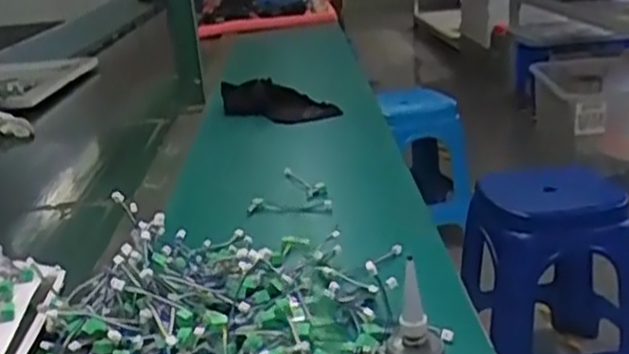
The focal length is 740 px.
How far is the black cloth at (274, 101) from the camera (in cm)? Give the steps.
Edge pixels: (220, 93), (342, 112)
True span ≈ 22.9 cm
Span in pixels = √((342 - 220)² + (112 - 93)²) = 123 px
Distance from the camera = focal length × true span / span in pixels = 740 × 22.9 / 123 = 137.8 cm
